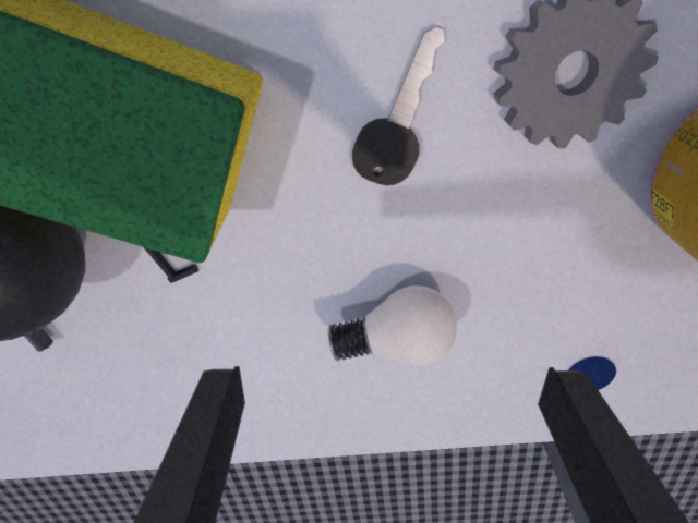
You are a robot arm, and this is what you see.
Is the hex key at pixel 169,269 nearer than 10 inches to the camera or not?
yes
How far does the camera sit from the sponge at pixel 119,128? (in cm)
12.9
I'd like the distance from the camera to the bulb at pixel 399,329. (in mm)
185
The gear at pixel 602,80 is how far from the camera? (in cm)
15.4
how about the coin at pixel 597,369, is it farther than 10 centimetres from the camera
yes
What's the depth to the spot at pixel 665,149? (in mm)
169
